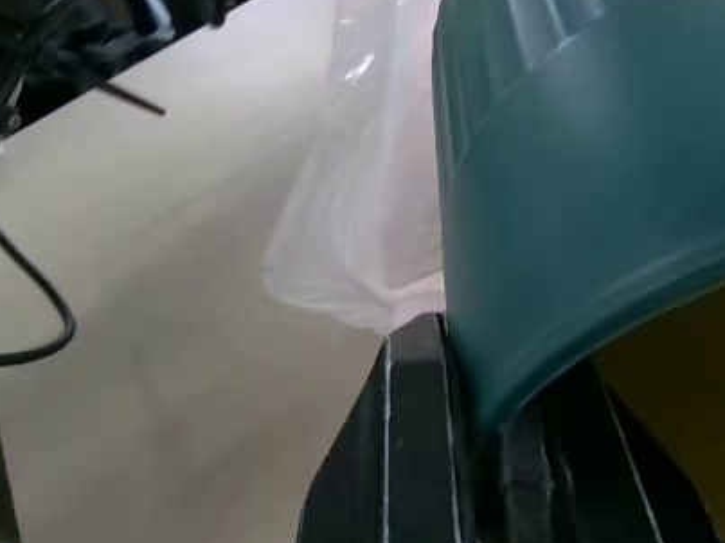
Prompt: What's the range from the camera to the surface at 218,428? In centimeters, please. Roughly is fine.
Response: approximately 30 centimeters

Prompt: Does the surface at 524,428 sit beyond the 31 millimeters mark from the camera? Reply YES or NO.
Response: YES

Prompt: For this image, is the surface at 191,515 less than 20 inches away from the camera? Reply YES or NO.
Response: YES

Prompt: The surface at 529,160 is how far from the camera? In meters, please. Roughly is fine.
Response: approximately 0.07 meters

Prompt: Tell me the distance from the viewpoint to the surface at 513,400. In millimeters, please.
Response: approximately 64 millimeters

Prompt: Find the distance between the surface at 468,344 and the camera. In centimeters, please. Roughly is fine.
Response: approximately 7 centimeters

